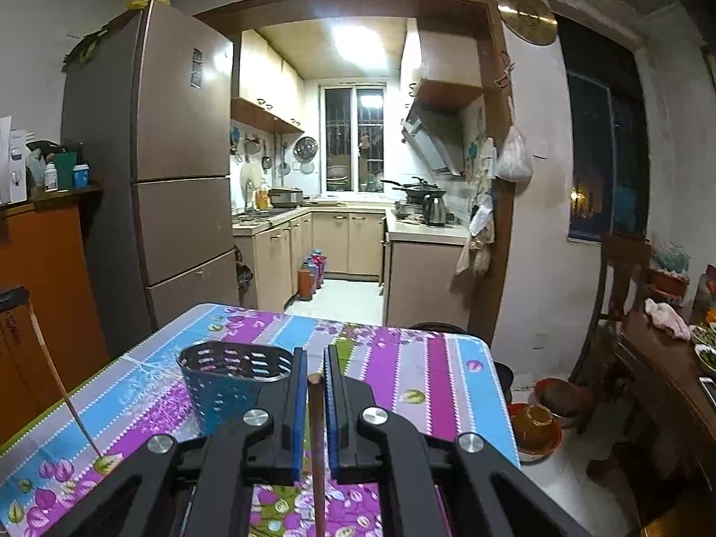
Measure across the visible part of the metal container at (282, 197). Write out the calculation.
True size ~ 35.0 cm
Edges: (269, 197), (303, 197)
Apparent size = 303 - 269 = 34 px
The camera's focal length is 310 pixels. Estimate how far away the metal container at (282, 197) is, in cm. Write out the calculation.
Distance = focal length * true size / apparent size = 310 * 35.0 / 34 = 319.1 cm
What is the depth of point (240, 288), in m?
1.914
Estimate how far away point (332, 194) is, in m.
3.615
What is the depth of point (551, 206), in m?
1.149
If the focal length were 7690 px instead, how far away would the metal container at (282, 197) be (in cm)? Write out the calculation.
Distance = focal length * true size / apparent size = 7690 * 35.0 / 34 = 7916.2 cm
